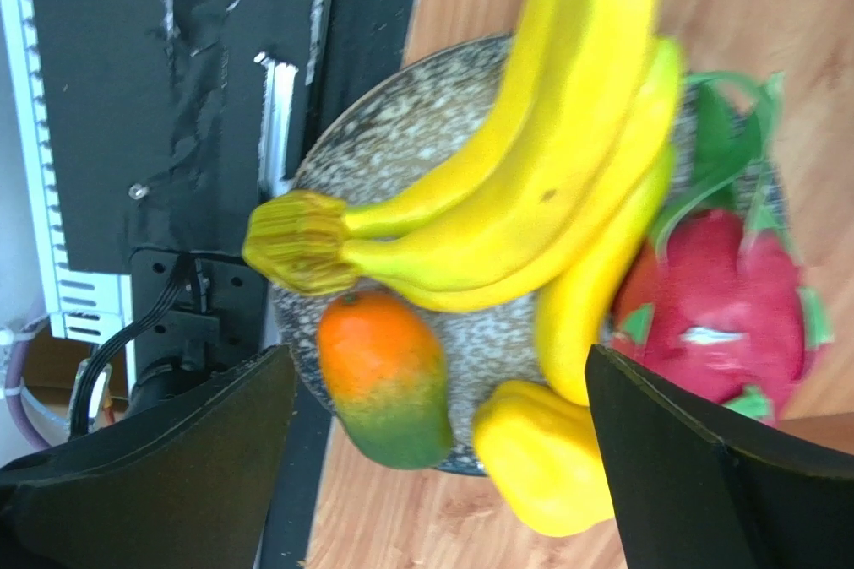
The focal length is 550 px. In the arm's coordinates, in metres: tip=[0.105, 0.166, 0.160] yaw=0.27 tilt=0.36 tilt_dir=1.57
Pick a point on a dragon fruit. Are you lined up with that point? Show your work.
Dragon fruit: pixel (720, 309)
Spot straight below the gripper: (419, 223)
Error right in the image ≈ 0.122 m
Error up in the image ≈ -0.031 m
Image right, in the arm's axes = (cos(yaw), sin(yaw)) = (cos(0.27), sin(0.27)) = (0.964, 0.267)
Image up, in the arm's axes = (-sin(yaw), cos(yaw)) = (-0.267, 0.964)
Move = error right × image right + error up × image up = 0.122 × (0.964, 0.267) + (-0.031) × (-0.267, 0.964) = (0.126, 0.003) m
Goal = tip + move = (0.105, 0.166) + (0.126, 0.003) = (0.231, 0.169) m
Length of the move = √(0.126² + 0.003²) = 0.126 m
Lined up (within 0.02 m)? 0.126 ≥ 0.02, so no
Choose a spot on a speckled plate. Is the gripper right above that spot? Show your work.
Speckled plate: pixel (415, 132)
Spot straight below the gripper: (419, 223)
Error right in the image ≈ 0.002 m
Error up in the image ≈ 0.026 m
Image right, in the arm's axes = (cos(yaw), sin(yaw)) = (cos(0.27), sin(0.27)) = (0.964, 0.267)
Image up, in the arm's axes = (-sin(yaw), cos(yaw)) = (-0.267, 0.964)
Move = error right × image right + error up × image up = 0.002 × (0.964, 0.267) + 0.026 × (-0.267, 0.964) = (-0.005, 0.026) m
Goal = tip + move = (0.105, 0.166) + (-0.005, 0.026) = (0.100, 0.192) m
Length of the move = √((-0.005)² + 0.026²) = 0.026 m
Lined up (within 0.02 m)? 0.026 ≥ 0.02, so no
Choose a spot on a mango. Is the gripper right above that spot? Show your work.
Mango: pixel (383, 379)
Spot straight below the gripper: (419, 223)
Error right in the image ≈ -0.020 m
Error up in the image ≈ -0.081 m
Image right, in the arm's axes = (cos(yaw), sin(yaw)) = (cos(0.27), sin(0.27)) = (0.964, 0.267)
Image up, in the arm's axes = (-sin(yaw), cos(yaw)) = (-0.267, 0.964)
Move = error right × image right + error up × image up = -0.020 × (0.964, 0.267) + (-0.081) × (-0.267, 0.964) = (0.002, -0.083) m
Goal = tip + move = (0.105, 0.166) + (0.002, -0.083) = (0.107, 0.083) m
Length of the move = √(0.002² + (-0.083)²) = 0.083 m
Lined up (within 0.02 m)? 0.083 ≥ 0.02, so no
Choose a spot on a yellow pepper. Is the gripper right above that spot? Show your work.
Yellow pepper: pixel (541, 461)
Spot straight below the gripper: (419, 223)
Error right in the image ≈ 0.062 m
Error up in the image ≈ -0.141 m
Image right, in the arm's axes = (cos(yaw), sin(yaw)) = (cos(0.27), sin(0.27)) = (0.964, 0.267)
Image up, in the arm's axes = (-sin(yaw), cos(yaw)) = (-0.267, 0.964)
Move = error right × image right + error up × image up = 0.062 × (0.964, 0.267) + (-0.141) × (-0.267, 0.964) = (0.097, -0.119) m
Goal = tip + move = (0.105, 0.166) + (0.097, -0.119) = (0.202, 0.047) m
Length of the move = √(0.097² + (-0.119)²) = 0.154 m
Lined up (within 0.02 m)? 0.154 ≥ 0.02, so no
